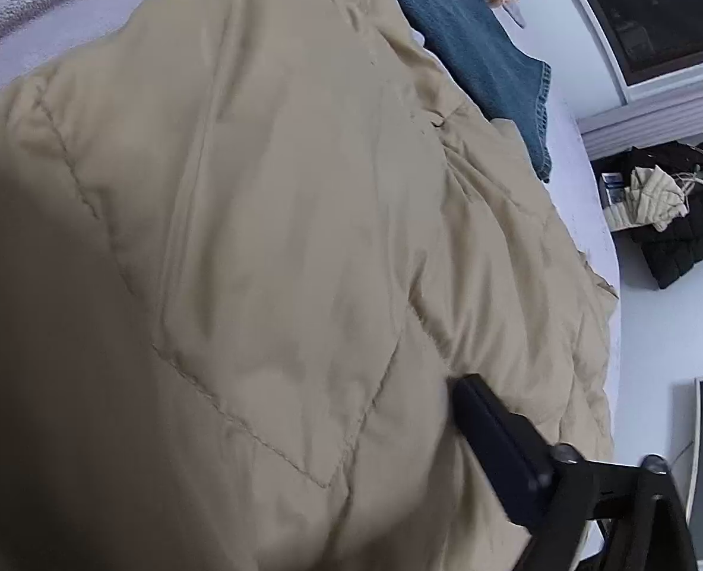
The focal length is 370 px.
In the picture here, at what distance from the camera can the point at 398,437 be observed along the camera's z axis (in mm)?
90

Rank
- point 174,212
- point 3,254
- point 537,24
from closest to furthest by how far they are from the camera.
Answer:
point 3,254, point 174,212, point 537,24

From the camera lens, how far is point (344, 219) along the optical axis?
8.7 cm

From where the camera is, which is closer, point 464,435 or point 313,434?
point 313,434

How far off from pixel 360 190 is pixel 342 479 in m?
0.07

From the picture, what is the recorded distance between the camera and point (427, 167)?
0.399 feet

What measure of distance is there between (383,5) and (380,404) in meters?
0.17

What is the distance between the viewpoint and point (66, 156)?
0.05 metres

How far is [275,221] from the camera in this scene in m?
0.07

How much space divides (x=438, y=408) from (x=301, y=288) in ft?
0.18

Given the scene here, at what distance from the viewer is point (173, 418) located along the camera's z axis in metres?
0.06

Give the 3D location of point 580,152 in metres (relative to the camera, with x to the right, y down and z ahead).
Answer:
(0.760, -0.416, 0.968)

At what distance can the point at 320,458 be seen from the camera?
78 mm

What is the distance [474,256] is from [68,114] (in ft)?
0.41

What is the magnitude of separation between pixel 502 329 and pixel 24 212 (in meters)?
0.14

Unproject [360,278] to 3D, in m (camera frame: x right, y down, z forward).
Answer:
(0.002, -0.002, 0.088)

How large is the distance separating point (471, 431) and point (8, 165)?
13.5cm

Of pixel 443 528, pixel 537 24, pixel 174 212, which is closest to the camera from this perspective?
pixel 174 212

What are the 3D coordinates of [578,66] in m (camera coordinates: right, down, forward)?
(1.097, -0.984, 1.234)

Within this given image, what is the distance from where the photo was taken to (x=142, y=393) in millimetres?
56

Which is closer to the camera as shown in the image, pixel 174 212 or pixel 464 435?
pixel 174 212

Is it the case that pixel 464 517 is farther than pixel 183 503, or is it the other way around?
pixel 464 517

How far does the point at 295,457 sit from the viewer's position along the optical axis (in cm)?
7.4
